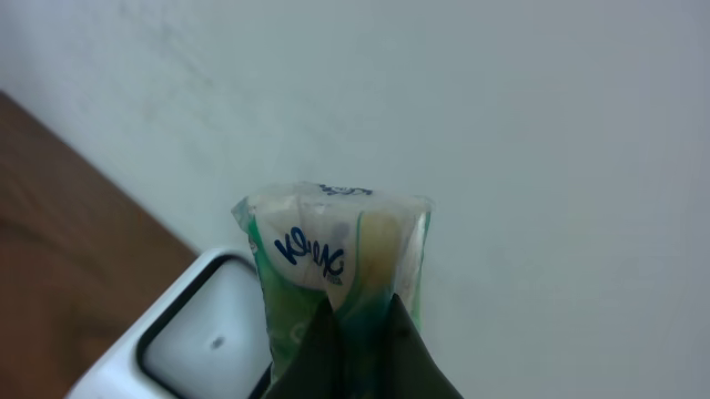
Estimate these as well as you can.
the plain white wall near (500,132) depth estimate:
0.196 metres
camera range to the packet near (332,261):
0.088 metres
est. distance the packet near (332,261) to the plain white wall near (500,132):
0.148 metres
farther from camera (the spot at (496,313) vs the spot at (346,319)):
The spot at (496,313)
